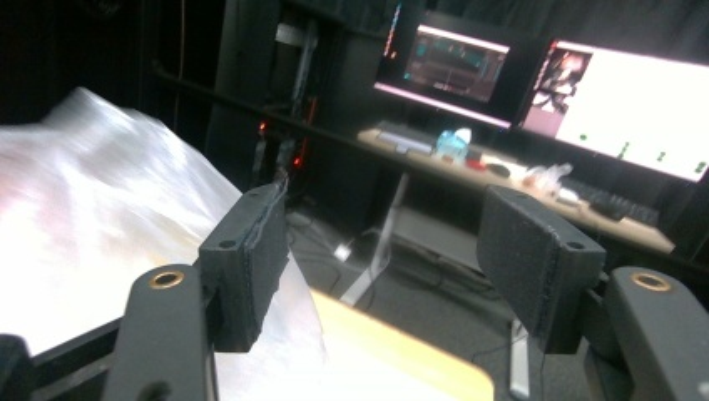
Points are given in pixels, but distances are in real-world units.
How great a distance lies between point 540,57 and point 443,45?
1.183 feet

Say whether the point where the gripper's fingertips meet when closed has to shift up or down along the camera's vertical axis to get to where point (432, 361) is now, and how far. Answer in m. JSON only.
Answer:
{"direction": "down", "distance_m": 0.205}

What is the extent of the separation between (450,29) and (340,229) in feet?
3.702

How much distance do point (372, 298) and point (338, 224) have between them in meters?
0.521

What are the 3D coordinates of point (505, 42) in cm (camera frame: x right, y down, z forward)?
(57.5, -59.6, 136.6)

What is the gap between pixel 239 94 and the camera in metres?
1.577

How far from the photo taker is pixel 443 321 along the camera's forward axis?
163.1 centimetres

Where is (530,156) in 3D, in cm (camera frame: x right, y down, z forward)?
(72.6, -18.1, 148.6)

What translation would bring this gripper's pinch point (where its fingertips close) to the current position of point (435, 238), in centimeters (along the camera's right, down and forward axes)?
(37.4, 17.1, 159.2)

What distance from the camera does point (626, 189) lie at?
5.306 feet

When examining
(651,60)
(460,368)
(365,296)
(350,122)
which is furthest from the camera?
(350,122)

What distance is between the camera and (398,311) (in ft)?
5.284

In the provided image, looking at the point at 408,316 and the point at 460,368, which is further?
the point at 408,316

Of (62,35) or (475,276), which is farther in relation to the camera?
(475,276)

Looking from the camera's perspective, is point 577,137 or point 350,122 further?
point 350,122

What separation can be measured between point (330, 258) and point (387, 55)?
99.5 cm

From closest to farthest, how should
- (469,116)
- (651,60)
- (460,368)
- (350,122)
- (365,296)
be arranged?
(460,368) < (651,60) < (469,116) < (365,296) < (350,122)

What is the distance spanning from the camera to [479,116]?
146.1 cm

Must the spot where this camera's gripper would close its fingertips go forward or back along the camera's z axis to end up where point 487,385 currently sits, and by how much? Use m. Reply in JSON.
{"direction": "forward", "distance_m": 0.350}

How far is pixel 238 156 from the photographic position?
1654 millimetres

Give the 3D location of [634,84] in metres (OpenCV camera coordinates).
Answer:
(0.929, -0.384, 1.192)

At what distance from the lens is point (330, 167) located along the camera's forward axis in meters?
2.011

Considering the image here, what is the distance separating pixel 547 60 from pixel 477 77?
0.249 meters

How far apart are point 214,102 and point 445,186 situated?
87.5 cm

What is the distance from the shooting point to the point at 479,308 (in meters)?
1.789

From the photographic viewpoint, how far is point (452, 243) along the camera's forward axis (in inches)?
66.25

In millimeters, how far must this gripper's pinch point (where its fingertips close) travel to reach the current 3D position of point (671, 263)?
1105
